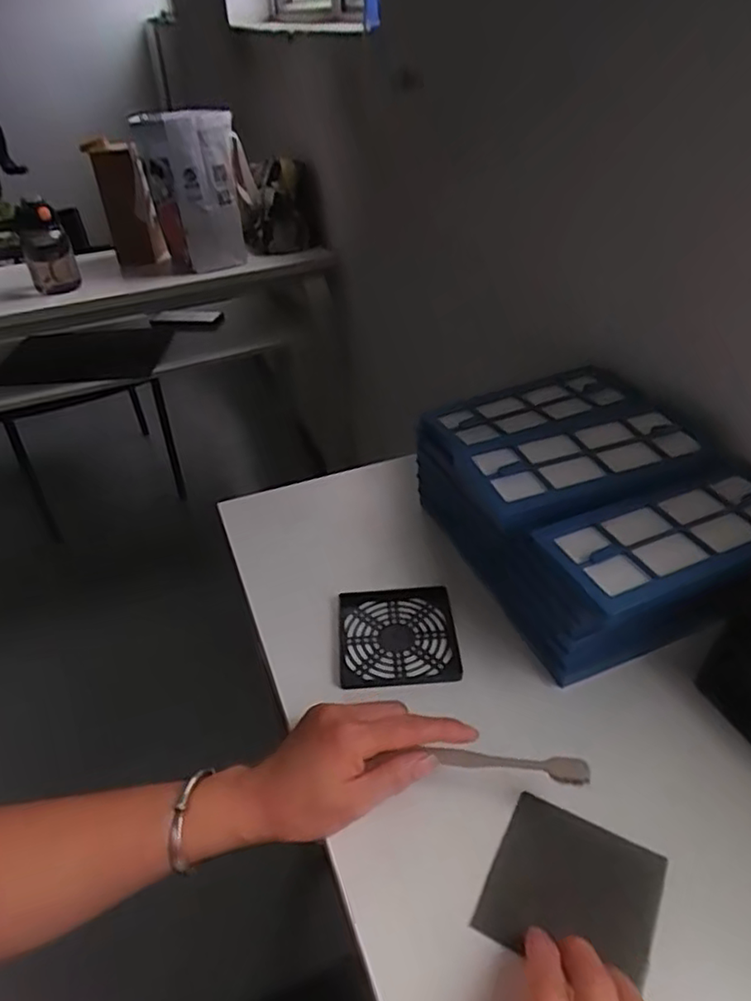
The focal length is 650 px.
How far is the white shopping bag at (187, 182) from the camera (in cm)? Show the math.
Edge pixels: (180, 109), (198, 273)
True size ≈ 31.2 cm
Apparent size = √((198 - 180)² + (273 - 109)²) = 165 px
Depth = focal length · true size / apparent size = 650 · 31.2 / 165 = 122.9 cm
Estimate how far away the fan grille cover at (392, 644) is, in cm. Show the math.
Edge pixels: (338, 637), (457, 638)
True size ≈ 10.0 cm
Apparent size = √((457 - 338)² + (638 - 637)²) = 119 px
Depth = focal length · true size / apparent size = 650 · 10.0 / 119 = 54.6 cm
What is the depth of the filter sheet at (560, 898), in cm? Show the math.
Edge pixels: (491, 864), (654, 931)
True size ≈ 10.6 cm
Apparent size = √((654 - 491)² + (931 - 864)²) = 176 px
Depth = focal length · true size / apparent size = 650 · 10.6 / 176 = 39.1 cm
